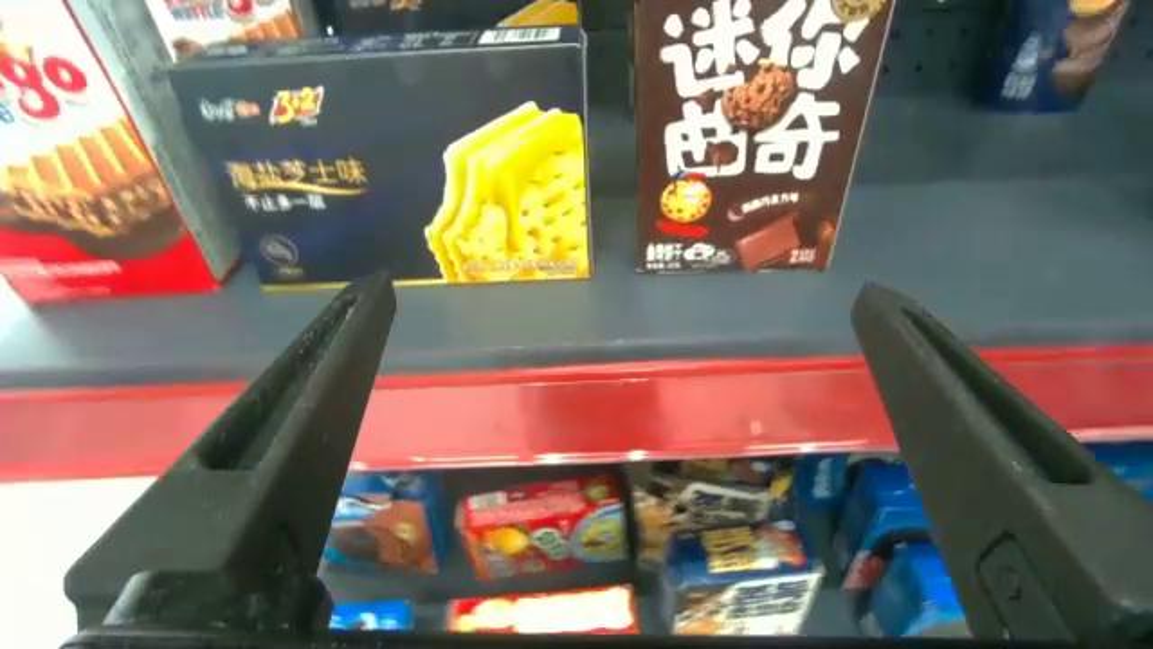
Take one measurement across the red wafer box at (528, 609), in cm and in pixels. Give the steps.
Actual size ~ 14.5 cm
Edges: (449, 609), (635, 609)
Size in the image = 635 - 449 = 186 px
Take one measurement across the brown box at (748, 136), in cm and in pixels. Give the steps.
Actual size ~ 8.9 cm
Edges: (638, 136), (860, 136)
Size in the image = 860 - 638 = 222 px
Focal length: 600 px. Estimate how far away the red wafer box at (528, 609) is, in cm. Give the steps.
Distance = focal length * actual size / size in the image = 600 * 14.5 / 186 = 46.8 cm
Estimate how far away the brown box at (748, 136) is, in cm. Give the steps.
Distance = focal length * actual size / size in the image = 600 * 8.9 / 222 = 24.1 cm
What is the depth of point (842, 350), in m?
0.24
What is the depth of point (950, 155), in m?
0.38
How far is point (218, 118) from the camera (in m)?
0.23
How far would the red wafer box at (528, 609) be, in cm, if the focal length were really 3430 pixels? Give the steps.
Distance = focal length * actual size / size in the image = 3430 * 14.5 / 186 = 267.4 cm
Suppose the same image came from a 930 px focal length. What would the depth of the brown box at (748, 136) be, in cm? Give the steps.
Distance = focal length * actual size / size in the image = 930 * 8.9 / 222 = 37.3 cm
